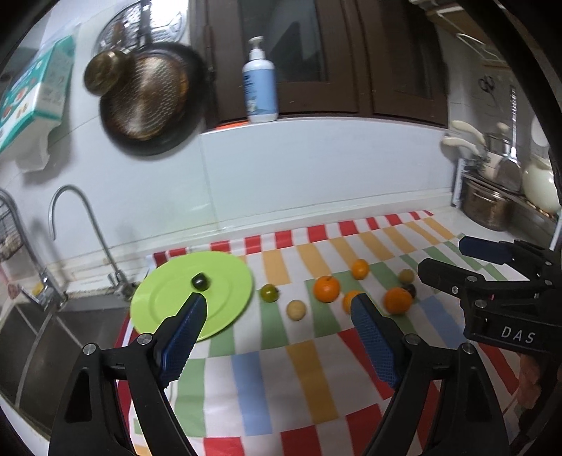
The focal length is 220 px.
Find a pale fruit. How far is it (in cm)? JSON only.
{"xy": [296, 309], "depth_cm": 27.4}
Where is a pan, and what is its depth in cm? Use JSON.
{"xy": [151, 105], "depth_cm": 26.1}
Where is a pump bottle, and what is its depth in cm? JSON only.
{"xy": [259, 84], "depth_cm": 32.6}
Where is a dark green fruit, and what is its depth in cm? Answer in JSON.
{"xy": [199, 281], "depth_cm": 33.3}
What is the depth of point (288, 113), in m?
0.418
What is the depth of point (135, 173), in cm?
34.6
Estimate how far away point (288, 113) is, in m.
0.418
